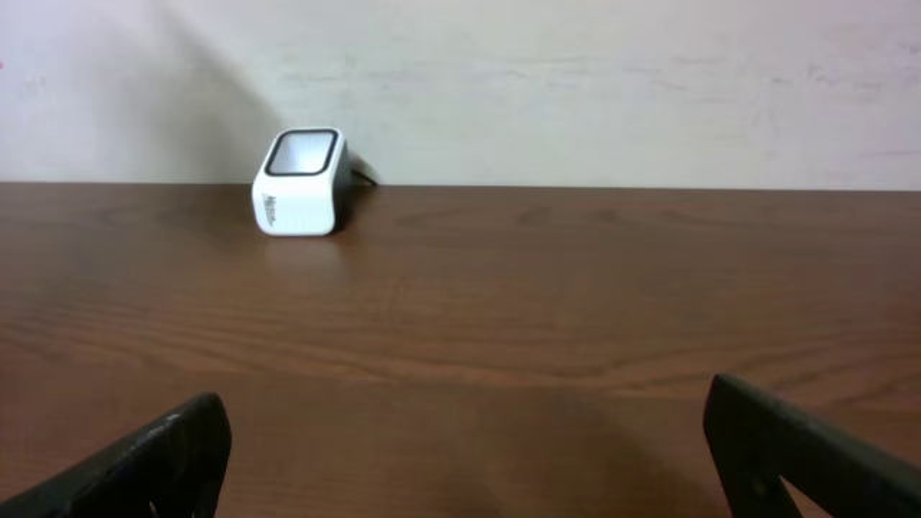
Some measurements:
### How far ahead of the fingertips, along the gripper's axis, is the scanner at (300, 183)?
around 40 cm

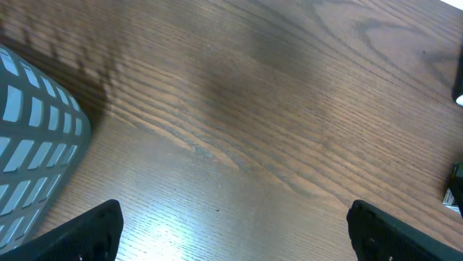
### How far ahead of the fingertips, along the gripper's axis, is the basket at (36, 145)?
around 8 cm

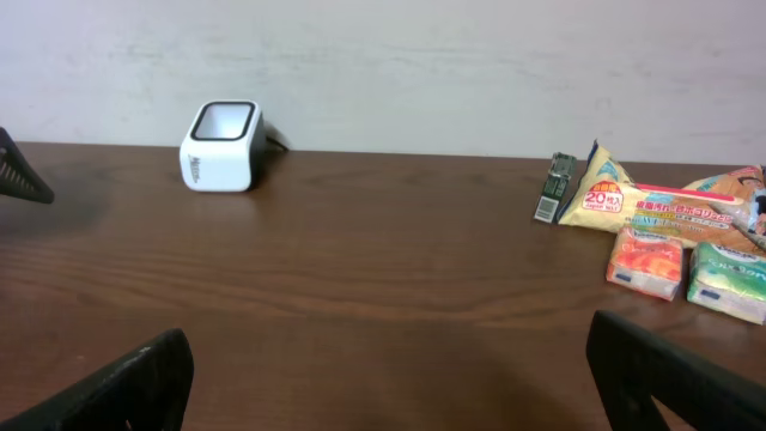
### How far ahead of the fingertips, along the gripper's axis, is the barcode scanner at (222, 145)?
around 38 cm

